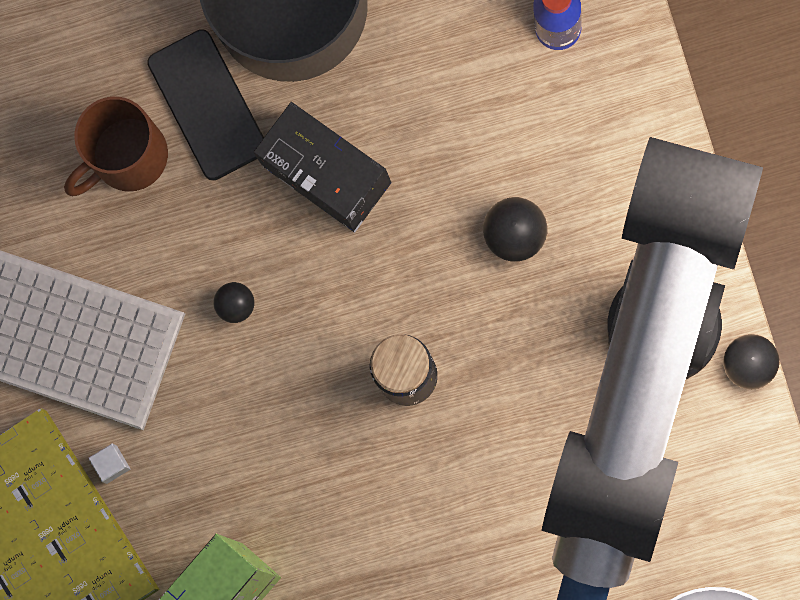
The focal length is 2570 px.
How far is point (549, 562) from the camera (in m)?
2.63
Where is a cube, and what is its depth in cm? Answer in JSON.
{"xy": [109, 463], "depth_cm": 265.1}
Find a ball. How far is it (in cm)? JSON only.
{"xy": [515, 229], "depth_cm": 261.7}
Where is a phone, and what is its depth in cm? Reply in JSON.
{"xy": [206, 104], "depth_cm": 272.0}
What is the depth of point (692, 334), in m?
2.13
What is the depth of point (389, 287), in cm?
268.6
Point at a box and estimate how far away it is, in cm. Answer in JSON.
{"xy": [322, 166], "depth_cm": 262.9}
